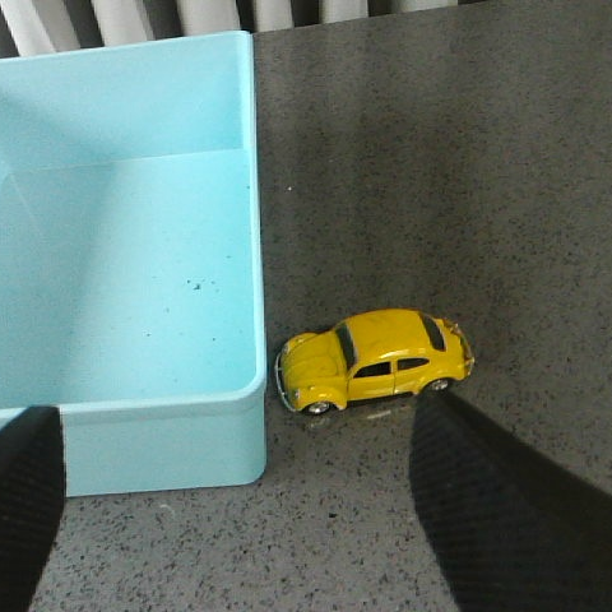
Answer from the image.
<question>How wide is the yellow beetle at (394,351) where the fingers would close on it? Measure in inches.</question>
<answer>1.9 inches</answer>
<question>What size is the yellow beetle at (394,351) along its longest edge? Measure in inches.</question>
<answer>4.5 inches</answer>
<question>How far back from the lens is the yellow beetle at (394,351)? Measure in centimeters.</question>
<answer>34.3 centimeters</answer>
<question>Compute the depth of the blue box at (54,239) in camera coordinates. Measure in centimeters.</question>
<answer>48.8 centimeters</answer>
